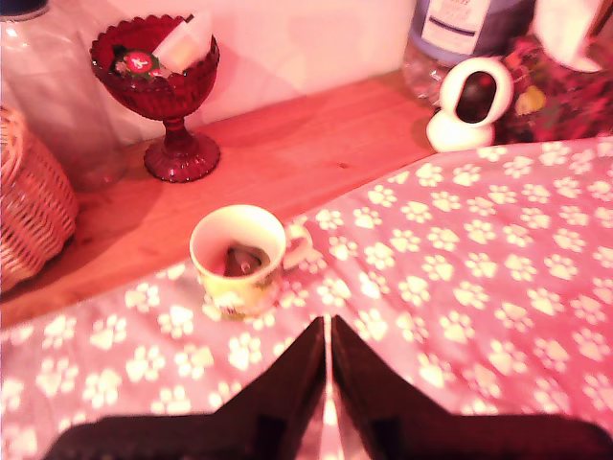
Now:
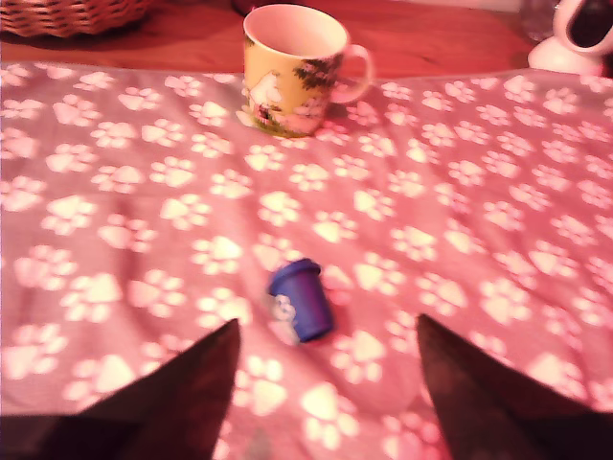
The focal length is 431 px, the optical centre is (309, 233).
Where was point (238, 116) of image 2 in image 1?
[204, 312]
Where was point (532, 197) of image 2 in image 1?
[474, 296]
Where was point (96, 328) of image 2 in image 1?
out of view
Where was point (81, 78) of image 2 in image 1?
[45, 331]
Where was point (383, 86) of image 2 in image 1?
[317, 217]
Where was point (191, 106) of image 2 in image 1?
[159, 320]
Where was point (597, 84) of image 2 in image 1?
[493, 154]
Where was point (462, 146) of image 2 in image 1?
[402, 260]
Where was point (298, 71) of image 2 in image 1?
[255, 284]
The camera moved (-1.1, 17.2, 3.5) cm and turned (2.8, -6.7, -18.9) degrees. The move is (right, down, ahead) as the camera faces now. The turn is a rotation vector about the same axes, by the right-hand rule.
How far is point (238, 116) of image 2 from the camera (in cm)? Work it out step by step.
In image 1: (204, 312)
Lens distortion: small
Corrected for the turn = (204, 312) rotated by (-2.8, 6.7, 18.9) degrees = (232, 302)
Disparity in y = 302 - 116 = 186 px
Pixels from centre = 302 - 233 = 69 px
Depth = (focal length * move down - pixels from centre * move ahead) / disparity = (431 * 17.2 - 69 * 3.5) / 186 = (7413.2 - 241.5) / 186 = 7171.7 / 186 = 38.6 cm
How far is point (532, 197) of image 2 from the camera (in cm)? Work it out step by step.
In image 1: (474, 296)
Lens distortion: small
Corrected for the turn = (474, 296) rotated by (-2.8, 6.7, 18.9) degrees = (501, 383)
Disparity in y = 383 - 197 = 186 px
Pixels from centre = 383 - 233 = 150 px
Depth = (focal length * move down - pixels from centre * move ahead) / disparity = (431 * 17.2 - 150 * 3.5) / 186 = (7413.2 - 525) / 186 = 6888.2 / 186 = 37.0 cm
